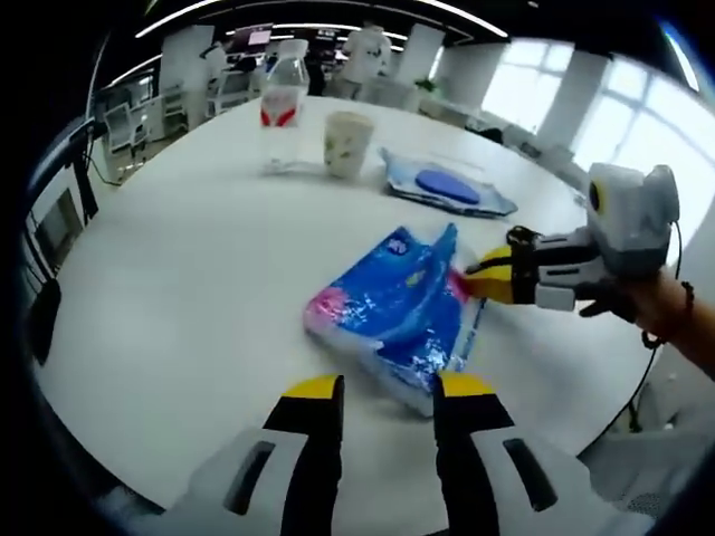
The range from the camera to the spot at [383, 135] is 475 mm.
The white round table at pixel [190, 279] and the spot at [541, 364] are 305 mm apart.
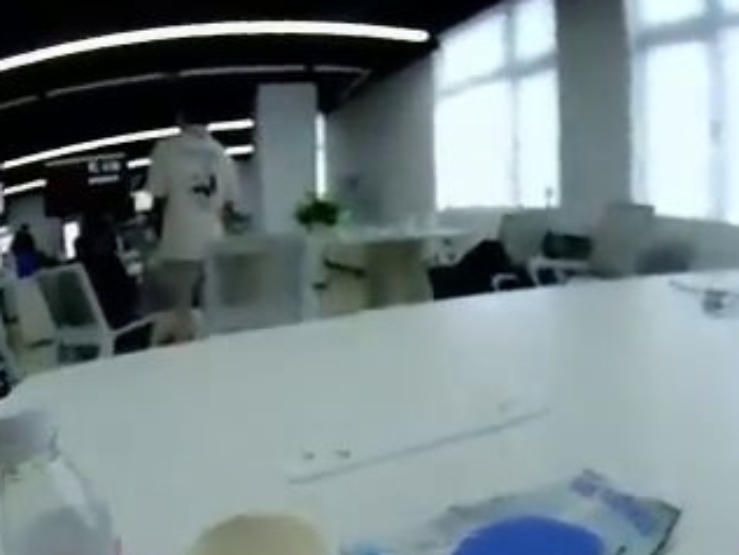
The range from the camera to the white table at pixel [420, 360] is 722 mm.
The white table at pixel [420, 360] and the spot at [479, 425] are 235 mm apart.
